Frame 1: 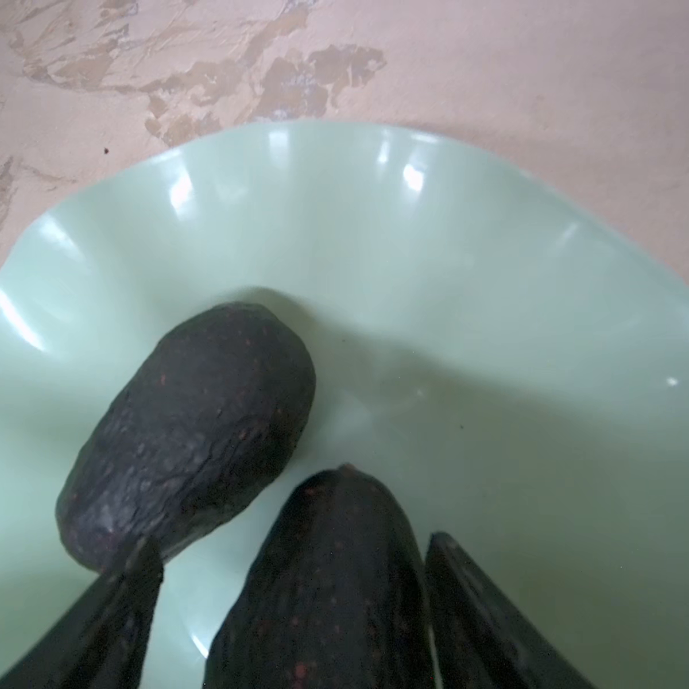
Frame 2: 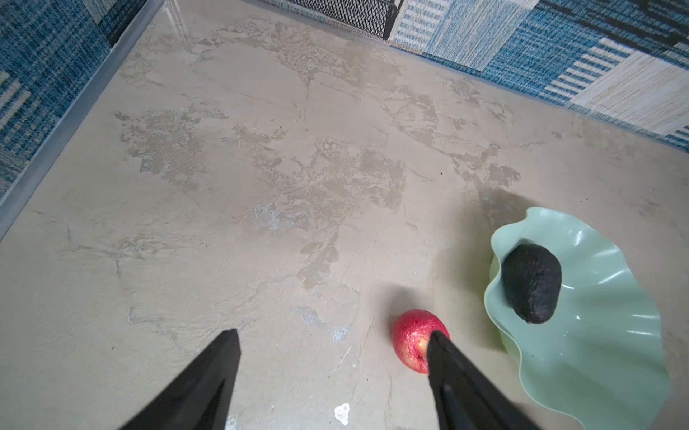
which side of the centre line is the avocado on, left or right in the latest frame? Right
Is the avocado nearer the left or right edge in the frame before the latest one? Left
